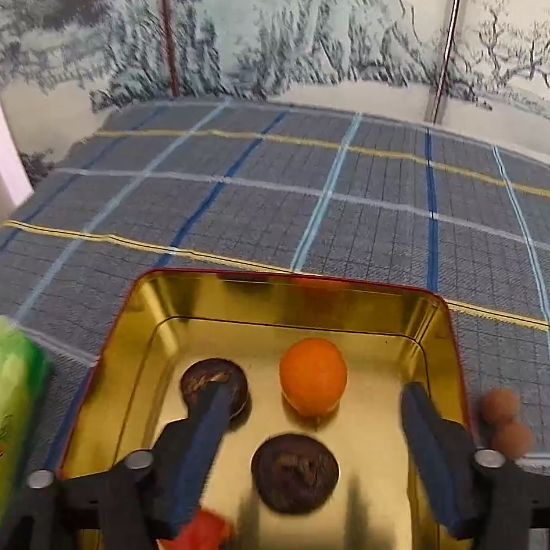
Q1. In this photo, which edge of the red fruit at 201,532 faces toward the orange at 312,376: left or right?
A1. Right.

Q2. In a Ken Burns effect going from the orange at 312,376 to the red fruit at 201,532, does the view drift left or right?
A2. Left.

